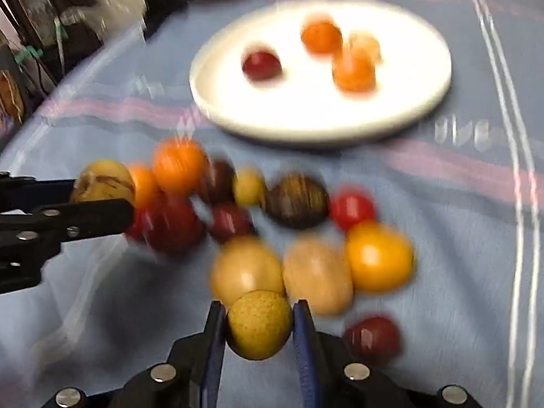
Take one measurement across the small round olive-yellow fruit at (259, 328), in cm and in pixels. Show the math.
True size ≈ 2.5 cm
Endpoints: (259, 290), (259, 360)
Apparent size = 360 - 290 = 70 px
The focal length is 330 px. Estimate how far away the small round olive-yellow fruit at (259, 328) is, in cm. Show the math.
Depth = focal length * true size / apparent size = 330 * 2.5 / 70 = 11.8 cm
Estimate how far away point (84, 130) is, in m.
0.372
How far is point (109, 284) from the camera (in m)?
0.236
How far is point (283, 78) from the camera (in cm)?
30.5
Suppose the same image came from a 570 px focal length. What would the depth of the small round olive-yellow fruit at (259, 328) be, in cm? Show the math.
Depth = focal length * true size / apparent size = 570 * 2.5 / 70 = 20.4 cm
